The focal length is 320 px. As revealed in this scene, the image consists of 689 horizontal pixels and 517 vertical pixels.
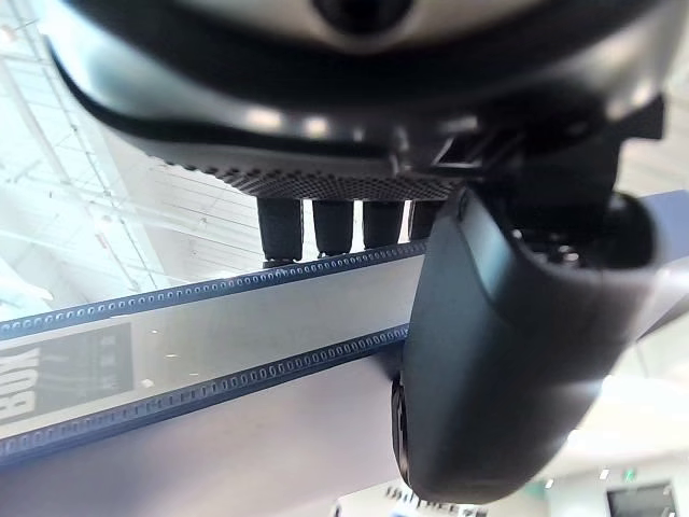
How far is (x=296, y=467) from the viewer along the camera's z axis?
113 mm

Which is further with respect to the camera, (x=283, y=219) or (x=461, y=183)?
(x=283, y=219)

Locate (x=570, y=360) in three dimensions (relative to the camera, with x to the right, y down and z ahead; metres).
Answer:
(0.030, 0.012, 0.045)

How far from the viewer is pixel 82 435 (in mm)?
66

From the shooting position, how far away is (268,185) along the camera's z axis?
0.247 ft

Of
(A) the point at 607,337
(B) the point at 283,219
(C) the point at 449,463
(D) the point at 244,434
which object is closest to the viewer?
(A) the point at 607,337

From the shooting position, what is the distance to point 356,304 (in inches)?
3.65

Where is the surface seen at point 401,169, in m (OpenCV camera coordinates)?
(0.007, -0.018, 0.054)

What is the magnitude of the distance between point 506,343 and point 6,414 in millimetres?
98

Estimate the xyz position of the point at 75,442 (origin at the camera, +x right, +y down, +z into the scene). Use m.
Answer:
(-0.058, 0.034, 0.065)

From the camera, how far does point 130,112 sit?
4.7 centimetres

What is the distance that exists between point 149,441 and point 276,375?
0.102 ft

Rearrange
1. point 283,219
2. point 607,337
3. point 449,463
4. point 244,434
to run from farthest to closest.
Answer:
point 283,219
point 244,434
point 449,463
point 607,337

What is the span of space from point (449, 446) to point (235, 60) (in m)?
0.07

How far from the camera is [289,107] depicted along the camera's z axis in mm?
45

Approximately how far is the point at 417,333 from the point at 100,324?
0.08 meters

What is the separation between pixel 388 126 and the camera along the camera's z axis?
4.7 cm

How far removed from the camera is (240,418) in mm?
80

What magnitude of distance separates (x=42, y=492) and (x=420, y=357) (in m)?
0.09

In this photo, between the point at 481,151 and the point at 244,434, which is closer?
the point at 481,151

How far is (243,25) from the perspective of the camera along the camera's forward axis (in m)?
0.04

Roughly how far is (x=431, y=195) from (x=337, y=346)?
0.149 feet

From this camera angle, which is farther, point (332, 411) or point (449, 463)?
point (332, 411)
